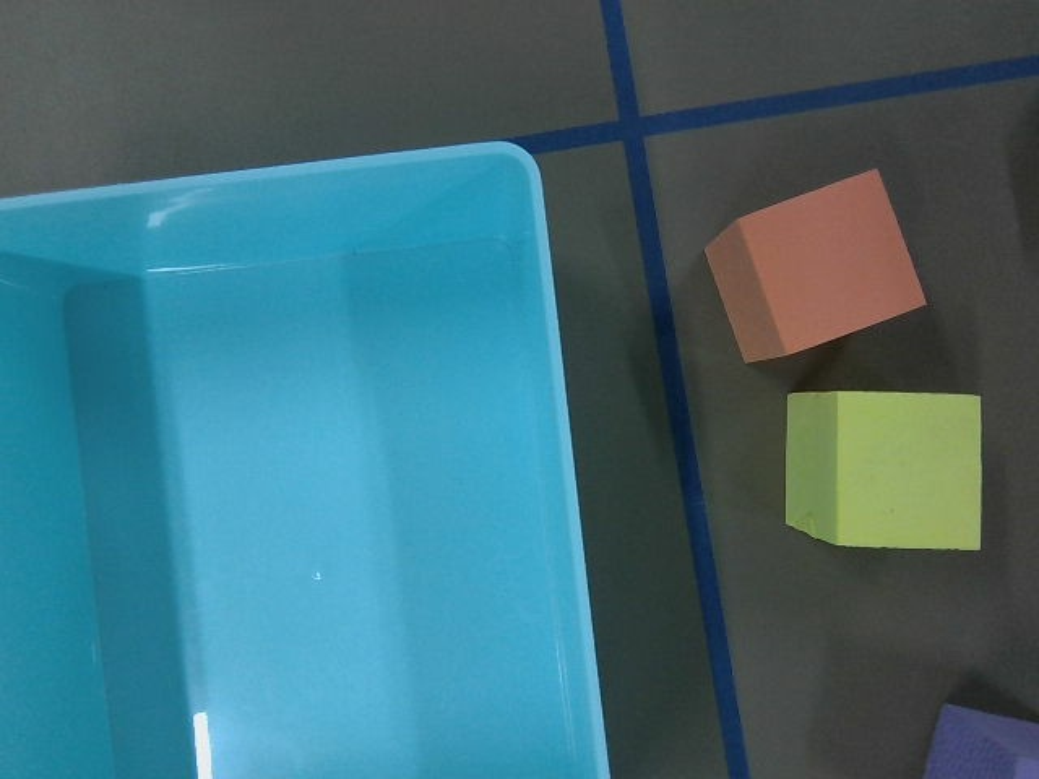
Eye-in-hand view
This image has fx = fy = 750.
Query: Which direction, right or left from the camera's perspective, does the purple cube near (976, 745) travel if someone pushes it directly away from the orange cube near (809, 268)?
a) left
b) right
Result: b
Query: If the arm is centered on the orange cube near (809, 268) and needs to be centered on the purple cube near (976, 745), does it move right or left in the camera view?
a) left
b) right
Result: b
